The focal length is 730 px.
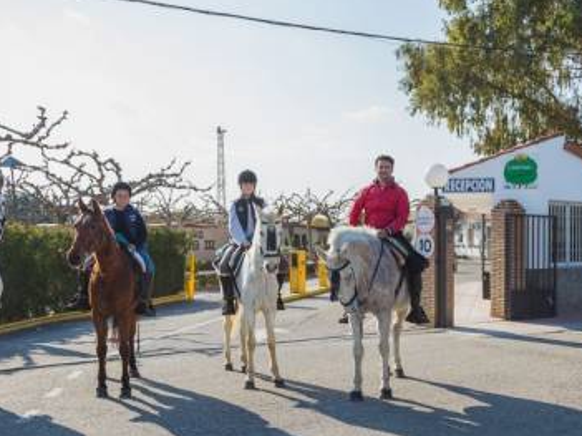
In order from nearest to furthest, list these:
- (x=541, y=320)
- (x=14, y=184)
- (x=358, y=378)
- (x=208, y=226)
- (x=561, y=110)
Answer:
(x=358, y=378) → (x=541, y=320) → (x=14, y=184) → (x=561, y=110) → (x=208, y=226)

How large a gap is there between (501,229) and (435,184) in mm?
2005

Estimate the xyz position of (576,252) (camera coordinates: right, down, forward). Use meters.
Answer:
(6.97, 0.85, 17.20)

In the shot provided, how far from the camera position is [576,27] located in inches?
1009

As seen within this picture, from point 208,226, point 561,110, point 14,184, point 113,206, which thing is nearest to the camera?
point 113,206

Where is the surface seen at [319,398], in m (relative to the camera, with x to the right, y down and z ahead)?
(0.33, 2.02, 8.10)

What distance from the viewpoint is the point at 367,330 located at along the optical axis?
14.0 meters

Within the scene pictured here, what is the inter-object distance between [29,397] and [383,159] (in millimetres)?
5067

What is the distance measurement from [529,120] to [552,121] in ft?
3.23

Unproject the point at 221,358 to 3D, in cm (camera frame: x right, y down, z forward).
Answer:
(-102, 212, 1101)

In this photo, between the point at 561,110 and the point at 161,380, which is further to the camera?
the point at 561,110

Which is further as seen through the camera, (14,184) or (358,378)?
(14,184)

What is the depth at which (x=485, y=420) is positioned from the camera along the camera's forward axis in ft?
23.1

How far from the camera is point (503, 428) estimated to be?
6686mm

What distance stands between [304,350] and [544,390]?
14.5 ft

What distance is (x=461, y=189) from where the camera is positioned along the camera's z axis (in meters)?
16.1

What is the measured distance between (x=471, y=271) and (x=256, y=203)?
28139 mm

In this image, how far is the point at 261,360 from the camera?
10.7 metres

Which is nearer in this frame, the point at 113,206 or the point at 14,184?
the point at 113,206

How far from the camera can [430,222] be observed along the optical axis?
46.4ft

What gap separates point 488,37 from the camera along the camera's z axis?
90.0ft

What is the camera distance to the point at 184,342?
13.1 metres

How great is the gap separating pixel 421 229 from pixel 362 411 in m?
7.18
